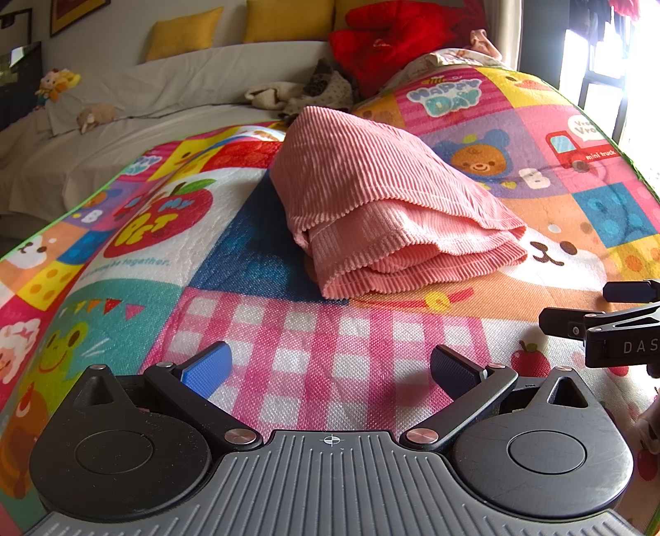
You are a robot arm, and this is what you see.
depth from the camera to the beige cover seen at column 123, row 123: 98.5 centimetres
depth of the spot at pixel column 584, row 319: 12.9 centimetres
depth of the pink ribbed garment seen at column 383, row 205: 17.9 centimetres
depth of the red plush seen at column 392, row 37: 77.3 centimetres
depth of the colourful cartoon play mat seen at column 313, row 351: 15.7 centimetres
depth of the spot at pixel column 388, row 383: 14.3 centimetres
